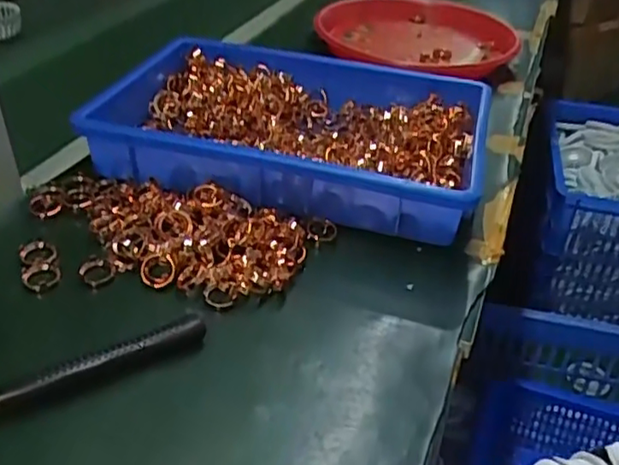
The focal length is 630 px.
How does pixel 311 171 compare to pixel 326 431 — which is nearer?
pixel 326 431

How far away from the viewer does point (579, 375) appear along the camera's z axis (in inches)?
39.71

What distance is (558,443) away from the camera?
1.010 meters

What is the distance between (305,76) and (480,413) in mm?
610

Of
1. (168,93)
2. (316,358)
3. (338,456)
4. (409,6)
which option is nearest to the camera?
(338,456)

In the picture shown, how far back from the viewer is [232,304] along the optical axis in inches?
18.46

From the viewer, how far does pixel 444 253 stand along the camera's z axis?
54.4 centimetres

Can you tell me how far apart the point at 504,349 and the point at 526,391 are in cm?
7.9

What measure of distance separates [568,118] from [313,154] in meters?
1.261

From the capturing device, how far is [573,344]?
3.215 feet

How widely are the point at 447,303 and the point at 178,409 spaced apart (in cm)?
22.3

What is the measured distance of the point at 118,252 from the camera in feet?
1.638

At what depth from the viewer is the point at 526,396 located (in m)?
1.014

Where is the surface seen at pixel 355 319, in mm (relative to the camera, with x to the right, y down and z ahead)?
(34, 65, 473)

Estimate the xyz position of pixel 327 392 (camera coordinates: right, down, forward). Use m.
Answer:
(0.012, 0.106, 0.419)

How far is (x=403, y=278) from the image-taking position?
517 mm

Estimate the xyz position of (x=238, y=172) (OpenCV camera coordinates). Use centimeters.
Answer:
(-6.1, -5.2, 54.5)

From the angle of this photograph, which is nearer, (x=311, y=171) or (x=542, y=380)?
(x=311, y=171)

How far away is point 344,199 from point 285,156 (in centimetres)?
6.2

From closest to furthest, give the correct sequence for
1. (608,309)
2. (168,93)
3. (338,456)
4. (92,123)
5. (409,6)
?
(338,456) < (92,123) < (168,93) < (409,6) < (608,309)

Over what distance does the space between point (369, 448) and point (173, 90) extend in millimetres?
450

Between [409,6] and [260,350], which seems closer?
[260,350]

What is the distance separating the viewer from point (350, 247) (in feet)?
1.773
